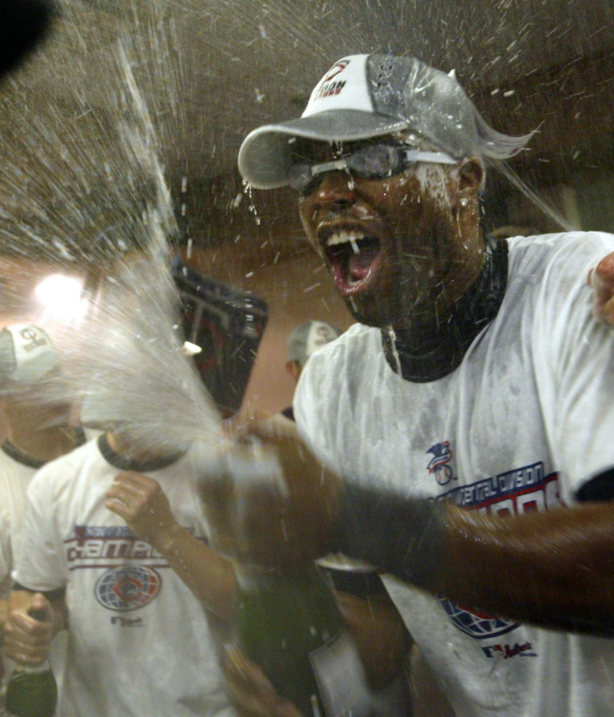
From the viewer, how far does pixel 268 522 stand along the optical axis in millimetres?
535

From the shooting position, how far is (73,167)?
2.95 feet

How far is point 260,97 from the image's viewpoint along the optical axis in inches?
29.8

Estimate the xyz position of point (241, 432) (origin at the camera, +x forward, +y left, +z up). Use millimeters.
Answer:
(591, 58, -65)

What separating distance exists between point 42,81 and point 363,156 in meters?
0.58

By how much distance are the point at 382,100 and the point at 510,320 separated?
236 millimetres

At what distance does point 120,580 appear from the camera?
2.36ft

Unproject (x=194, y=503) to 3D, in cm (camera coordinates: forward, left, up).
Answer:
(65, 11, -14)

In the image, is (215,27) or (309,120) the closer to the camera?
(309,120)

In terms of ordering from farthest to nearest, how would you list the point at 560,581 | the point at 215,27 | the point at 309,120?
the point at 215,27
the point at 309,120
the point at 560,581

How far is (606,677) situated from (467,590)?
0.49ft

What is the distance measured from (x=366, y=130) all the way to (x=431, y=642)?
49 cm

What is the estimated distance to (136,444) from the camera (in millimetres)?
708

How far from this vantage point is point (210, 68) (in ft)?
2.69

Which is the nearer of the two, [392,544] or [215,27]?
[392,544]

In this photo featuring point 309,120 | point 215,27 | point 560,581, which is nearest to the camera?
point 560,581

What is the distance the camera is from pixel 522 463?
0.57m

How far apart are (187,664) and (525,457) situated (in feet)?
1.36

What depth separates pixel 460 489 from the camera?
0.60m

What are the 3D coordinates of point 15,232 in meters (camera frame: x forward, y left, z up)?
(0.93, 0.40, 0.17)

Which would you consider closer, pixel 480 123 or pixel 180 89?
pixel 480 123

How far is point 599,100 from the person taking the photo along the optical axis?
0.66 m

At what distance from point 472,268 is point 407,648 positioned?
0.38 metres
